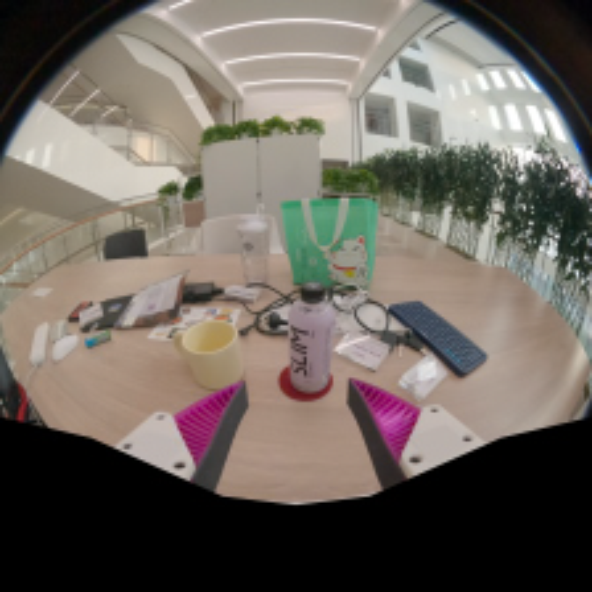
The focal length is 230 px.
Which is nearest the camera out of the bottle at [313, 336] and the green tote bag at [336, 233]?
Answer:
The bottle.
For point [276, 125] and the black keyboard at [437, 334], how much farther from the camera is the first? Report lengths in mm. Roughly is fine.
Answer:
About 1879 millimetres.
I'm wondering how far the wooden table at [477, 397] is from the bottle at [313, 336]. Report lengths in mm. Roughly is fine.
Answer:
About 329 millimetres.
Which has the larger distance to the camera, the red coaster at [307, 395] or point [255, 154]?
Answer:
Point [255, 154].
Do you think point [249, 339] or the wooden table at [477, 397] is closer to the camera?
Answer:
The wooden table at [477, 397].
